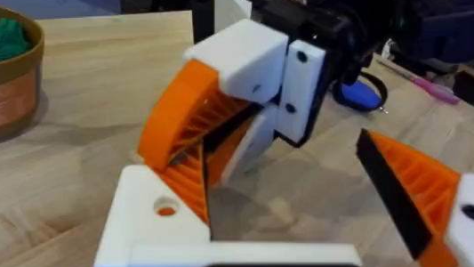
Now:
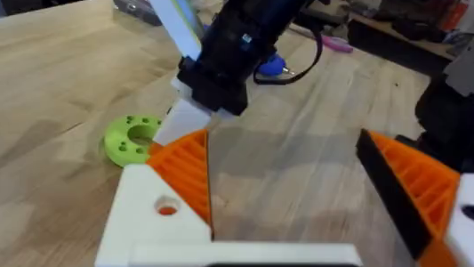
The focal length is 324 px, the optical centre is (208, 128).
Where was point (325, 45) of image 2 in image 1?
[426, 91]
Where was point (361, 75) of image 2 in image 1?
[464, 130]
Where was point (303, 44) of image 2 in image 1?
[402, 87]
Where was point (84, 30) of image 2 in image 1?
[191, 36]
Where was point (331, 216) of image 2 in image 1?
[404, 265]
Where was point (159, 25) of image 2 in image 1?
hidden
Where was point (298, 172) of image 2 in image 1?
[375, 211]
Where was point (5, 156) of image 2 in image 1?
[113, 129]
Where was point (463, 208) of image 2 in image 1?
on the gripper
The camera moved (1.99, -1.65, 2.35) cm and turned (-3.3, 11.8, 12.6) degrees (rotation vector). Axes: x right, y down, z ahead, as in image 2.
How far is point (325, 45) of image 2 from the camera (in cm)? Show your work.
Match in image 1: (426, 91)
Lens distortion: small
Corrected for the turn = (426, 91) rotated by (3.3, -11.8, -12.6) degrees = (329, 41)
Parallax in x = 329 − 325 = 4 px, too small to triangulate
Estimated depth ≈ 85.2 cm
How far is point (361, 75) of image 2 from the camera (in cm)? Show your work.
Match in image 1: (464, 130)
Lens distortion: small
Corrected for the turn = (464, 130) rotated by (3.3, -11.8, -12.6) degrees = (364, 70)
Parallax in y = 70 − 75 = -5 px, too small to triangulate
Estimated depth ≈ 75.0 cm
